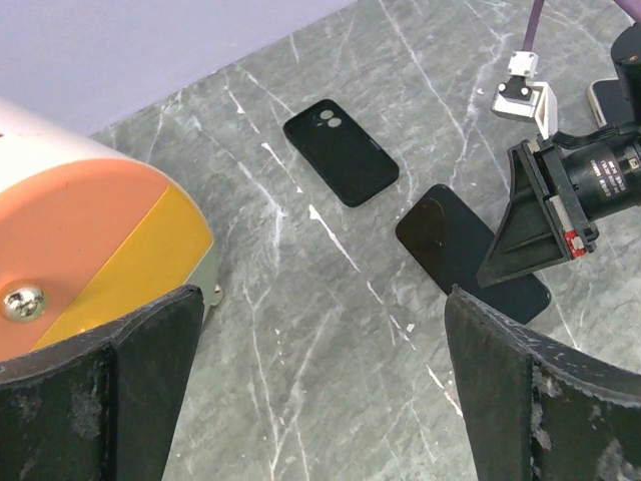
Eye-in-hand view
| deeper of the surface at [104, 338] and the surface at [425, 68] | surface at [425, 68] |
| the surface at [488, 32] or the surface at [59, 451] in front | surface at [59, 451] |
| dist the surface at [488, 32] to the surface at [425, 68] (millimetres) | 109 |
